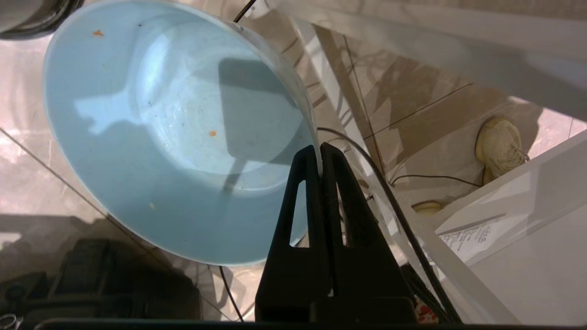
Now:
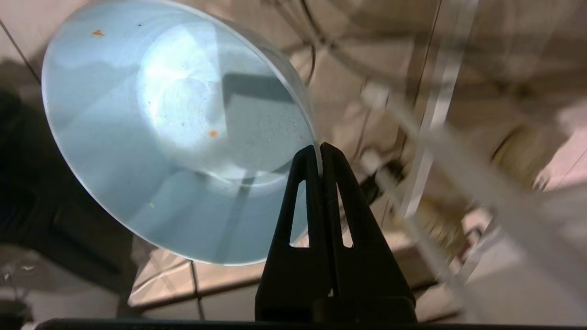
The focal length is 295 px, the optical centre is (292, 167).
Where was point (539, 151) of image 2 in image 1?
[514, 133]
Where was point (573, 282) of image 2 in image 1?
[455, 281]
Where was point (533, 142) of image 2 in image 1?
[503, 128]
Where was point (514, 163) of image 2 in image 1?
[494, 152]
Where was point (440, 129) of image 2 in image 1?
[374, 176]
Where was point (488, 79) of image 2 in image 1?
[428, 102]
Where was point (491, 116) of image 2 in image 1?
[448, 125]
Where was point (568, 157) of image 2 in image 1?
[550, 126]
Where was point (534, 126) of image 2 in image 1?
[498, 115]
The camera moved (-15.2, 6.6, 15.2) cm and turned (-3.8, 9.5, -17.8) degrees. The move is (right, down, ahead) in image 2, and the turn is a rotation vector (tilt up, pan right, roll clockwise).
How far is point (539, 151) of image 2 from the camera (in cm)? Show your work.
Match in image 1: (514, 133)
Lens distortion: too large to triangulate
Estimated depth: about 75.2 cm
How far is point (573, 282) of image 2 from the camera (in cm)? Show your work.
Match in image 1: (455, 281)
Lens distortion: too large to triangulate
Estimated depth: about 25.3 cm
